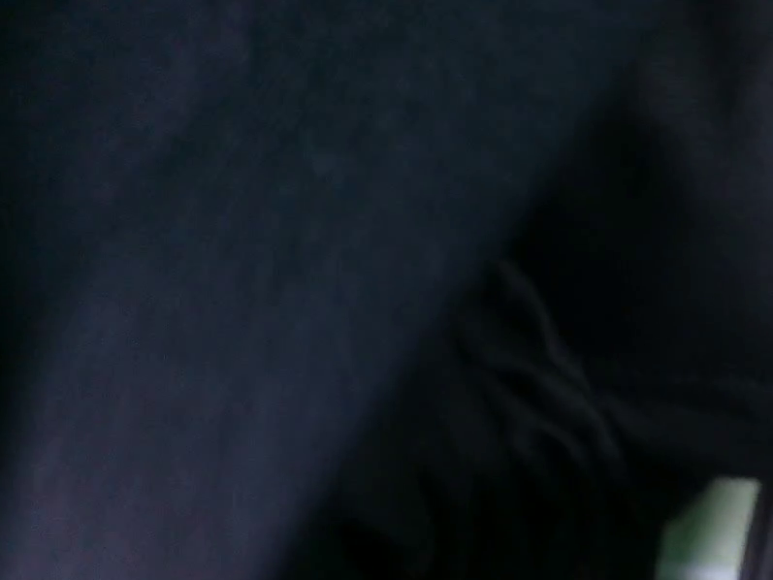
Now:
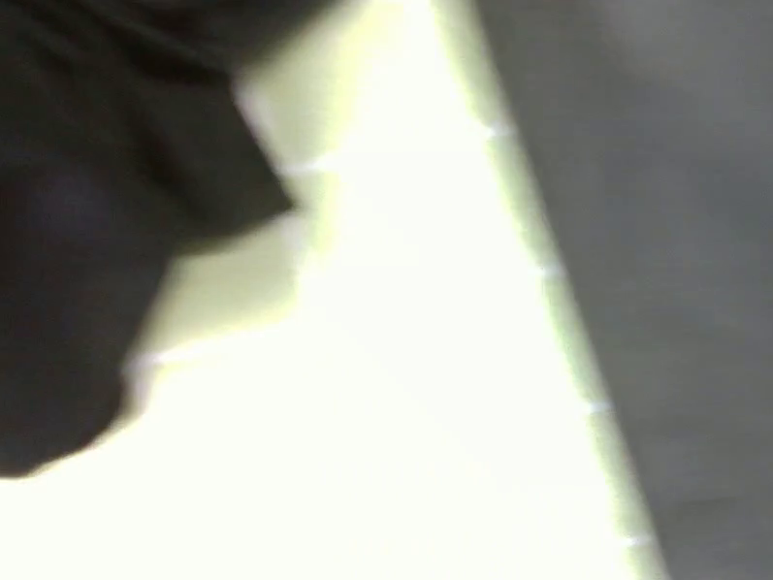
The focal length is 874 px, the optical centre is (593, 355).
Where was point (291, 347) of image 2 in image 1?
out of view
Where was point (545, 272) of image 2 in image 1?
out of view
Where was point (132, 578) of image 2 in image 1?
out of view
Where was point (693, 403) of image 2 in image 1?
out of view
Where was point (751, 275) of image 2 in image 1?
out of view
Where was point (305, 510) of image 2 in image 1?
out of view
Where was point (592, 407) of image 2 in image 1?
out of view
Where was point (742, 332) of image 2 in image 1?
out of view
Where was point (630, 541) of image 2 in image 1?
out of view
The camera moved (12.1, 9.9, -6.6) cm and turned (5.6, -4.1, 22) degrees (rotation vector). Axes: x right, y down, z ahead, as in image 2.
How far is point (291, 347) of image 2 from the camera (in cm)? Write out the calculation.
In image 1: out of view, so can't triangulate
Depth by eye ≈ 23.8 cm
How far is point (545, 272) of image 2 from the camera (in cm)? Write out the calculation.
In image 1: out of view, so can't triangulate
Depth by eye ≈ 24.2 cm
